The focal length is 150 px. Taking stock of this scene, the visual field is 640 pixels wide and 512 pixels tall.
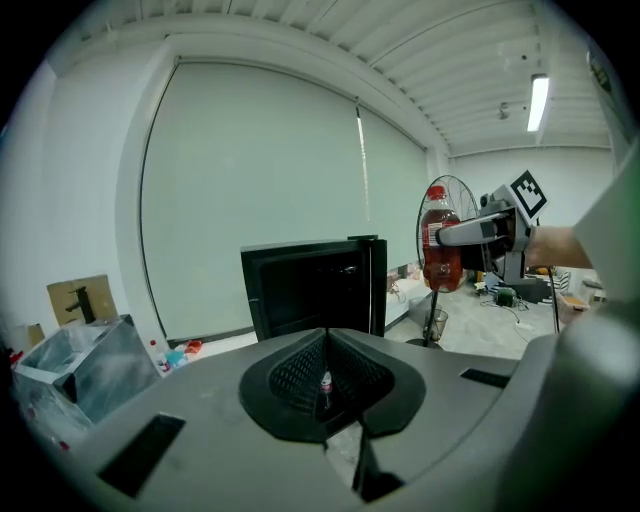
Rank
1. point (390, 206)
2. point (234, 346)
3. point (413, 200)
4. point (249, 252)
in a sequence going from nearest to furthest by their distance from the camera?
point (249, 252)
point (234, 346)
point (390, 206)
point (413, 200)

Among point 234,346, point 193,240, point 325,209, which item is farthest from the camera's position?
point 325,209

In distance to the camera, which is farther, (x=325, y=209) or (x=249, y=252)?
(x=325, y=209)

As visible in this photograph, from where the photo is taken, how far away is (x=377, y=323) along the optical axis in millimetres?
456

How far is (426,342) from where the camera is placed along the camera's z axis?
39.83 inches

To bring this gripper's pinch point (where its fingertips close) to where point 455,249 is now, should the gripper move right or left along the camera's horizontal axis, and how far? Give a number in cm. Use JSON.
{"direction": "right", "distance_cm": 18.1}

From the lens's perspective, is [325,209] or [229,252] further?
[325,209]

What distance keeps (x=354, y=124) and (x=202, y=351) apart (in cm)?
224.8

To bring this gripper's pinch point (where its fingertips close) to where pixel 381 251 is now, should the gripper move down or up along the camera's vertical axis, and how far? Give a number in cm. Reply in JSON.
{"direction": "up", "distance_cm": 6.5}

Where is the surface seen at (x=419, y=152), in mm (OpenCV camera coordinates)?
(1603, -1691, 1937)

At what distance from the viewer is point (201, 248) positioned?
0.733 m

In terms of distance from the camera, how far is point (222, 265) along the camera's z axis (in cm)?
80.9

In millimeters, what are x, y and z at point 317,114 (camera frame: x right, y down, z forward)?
(-36, -1180, 990)

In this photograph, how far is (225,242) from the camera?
0.804 metres

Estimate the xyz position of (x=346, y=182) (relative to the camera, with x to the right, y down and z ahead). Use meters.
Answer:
(0.213, -0.627, 1.216)

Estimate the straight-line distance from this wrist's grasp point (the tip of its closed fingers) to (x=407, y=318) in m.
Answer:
1.960

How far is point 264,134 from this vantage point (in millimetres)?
819

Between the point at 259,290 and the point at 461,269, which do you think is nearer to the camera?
the point at 461,269

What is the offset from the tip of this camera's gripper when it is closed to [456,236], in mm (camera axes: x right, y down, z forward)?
(164, -77, 44)

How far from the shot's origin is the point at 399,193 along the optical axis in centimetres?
165.8

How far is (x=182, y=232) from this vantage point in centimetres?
66.4

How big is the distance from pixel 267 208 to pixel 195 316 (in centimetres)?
82.8

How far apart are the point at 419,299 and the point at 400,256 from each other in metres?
0.593

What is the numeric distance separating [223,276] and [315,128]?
4.216 ft

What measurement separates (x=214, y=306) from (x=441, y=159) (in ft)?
12.393

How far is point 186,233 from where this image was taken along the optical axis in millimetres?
677

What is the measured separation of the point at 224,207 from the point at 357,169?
114.7cm
